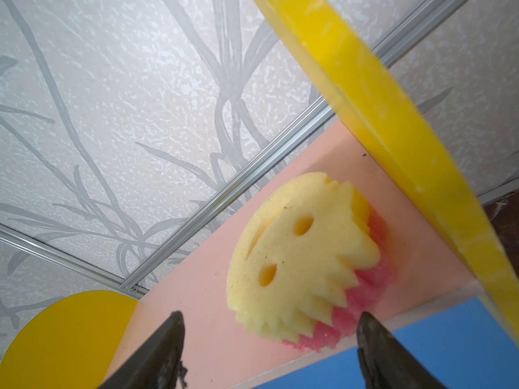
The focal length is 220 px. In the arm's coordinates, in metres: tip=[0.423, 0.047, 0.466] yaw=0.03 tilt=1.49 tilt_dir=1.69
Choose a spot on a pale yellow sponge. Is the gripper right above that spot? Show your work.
Pale yellow sponge: pixel (305, 243)
Where the gripper would land: (298, 339)
Gap right in the image ≈ 0.020 m
Gap up in the image ≈ 0.036 m
Image right, in the arm's axes = (cos(yaw), sin(yaw)) = (cos(0.03), sin(0.03)) = (1.000, 0.030)
Image up, in the arm's axes = (-sin(yaw), cos(yaw)) = (-0.030, 1.000)
Move = gap right × image right + gap up × image up = 0.020 × (1.000, 0.030) + 0.036 × (-0.030, 1.000) = (0.019, 0.037) m
Goal = tip + move = (0.423, 0.047) + (0.019, 0.037) = (0.442, 0.084) m
Distance to move = √(0.019² + 0.037²) = 0.042 m
Lined up (within 0.02 m)? 0.042 ≥ 0.02, so no
